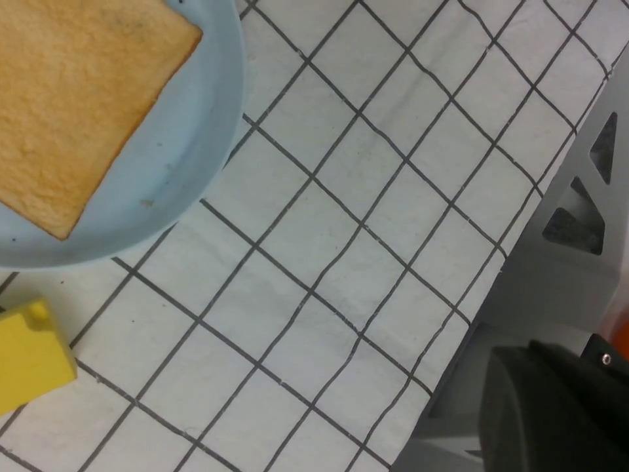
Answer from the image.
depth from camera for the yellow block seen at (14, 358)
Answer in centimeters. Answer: ~24.6 centimeters
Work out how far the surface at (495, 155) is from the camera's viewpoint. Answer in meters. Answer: ~0.372 meters
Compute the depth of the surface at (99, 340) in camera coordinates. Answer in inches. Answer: ~11.2 inches
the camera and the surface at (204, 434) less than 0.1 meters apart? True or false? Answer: false
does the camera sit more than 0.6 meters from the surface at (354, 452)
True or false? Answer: false
